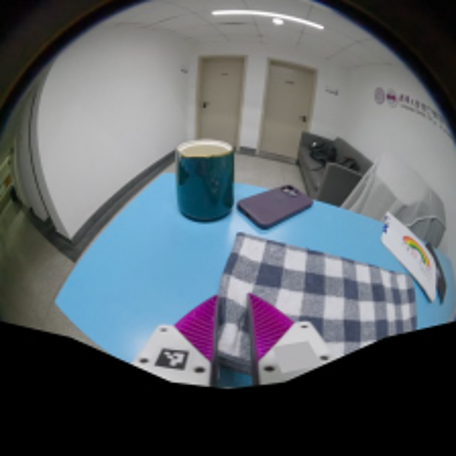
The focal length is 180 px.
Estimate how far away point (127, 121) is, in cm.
158.7
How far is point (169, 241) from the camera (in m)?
0.265
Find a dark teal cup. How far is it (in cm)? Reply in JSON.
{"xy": [204, 167], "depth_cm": 24.4}
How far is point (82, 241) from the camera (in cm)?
128.8
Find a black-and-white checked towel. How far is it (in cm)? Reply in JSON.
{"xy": [353, 306], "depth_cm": 17.5}
